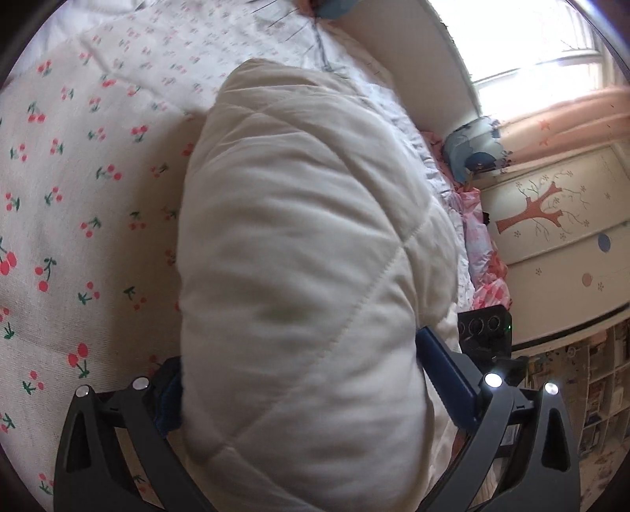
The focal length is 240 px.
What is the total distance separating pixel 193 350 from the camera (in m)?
0.069

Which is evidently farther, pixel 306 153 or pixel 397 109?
pixel 397 109

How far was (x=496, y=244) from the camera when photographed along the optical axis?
1368 mm

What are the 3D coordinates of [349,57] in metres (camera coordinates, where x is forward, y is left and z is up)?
(0.528, -0.103, 0.625)

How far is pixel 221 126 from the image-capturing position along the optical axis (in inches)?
3.79

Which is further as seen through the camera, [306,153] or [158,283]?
[158,283]

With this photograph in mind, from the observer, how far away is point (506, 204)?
133.3 cm

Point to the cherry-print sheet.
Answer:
(59,221)

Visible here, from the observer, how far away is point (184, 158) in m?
0.144

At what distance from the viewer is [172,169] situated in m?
0.136

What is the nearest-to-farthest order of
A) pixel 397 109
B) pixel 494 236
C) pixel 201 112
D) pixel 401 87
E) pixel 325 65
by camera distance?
pixel 201 112 < pixel 325 65 < pixel 397 109 < pixel 401 87 < pixel 494 236

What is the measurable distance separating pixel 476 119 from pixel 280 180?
1417 mm

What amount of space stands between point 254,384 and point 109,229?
0.115 metres

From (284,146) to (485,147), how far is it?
144.6 cm

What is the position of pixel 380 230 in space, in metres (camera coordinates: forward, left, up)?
(0.089, -0.025, 0.013)

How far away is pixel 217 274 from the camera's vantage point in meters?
0.072

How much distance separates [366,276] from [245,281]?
40mm

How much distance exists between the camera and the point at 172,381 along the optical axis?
0.071 meters
